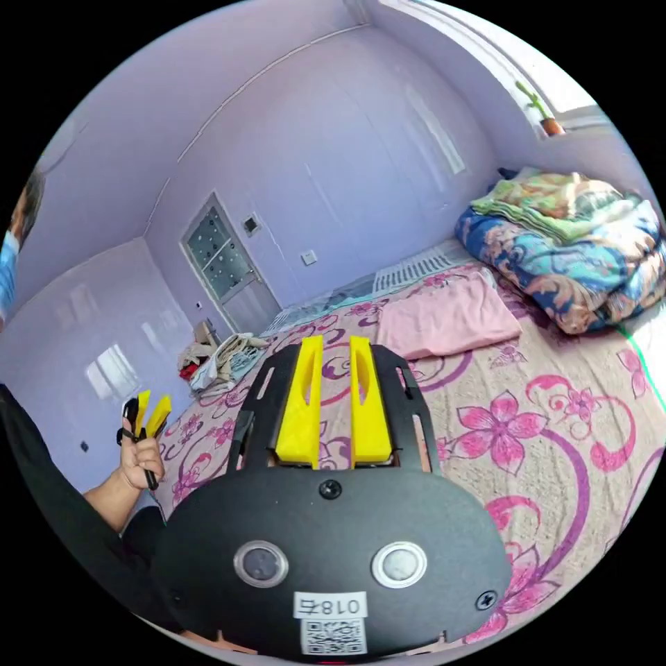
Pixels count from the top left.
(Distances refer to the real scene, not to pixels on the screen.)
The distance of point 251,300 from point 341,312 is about 1.49 m.
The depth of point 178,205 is 1.60 m.
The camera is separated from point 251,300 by 2.07 m.
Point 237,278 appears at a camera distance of 1.97 m.
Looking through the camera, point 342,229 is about 1.39 m away.
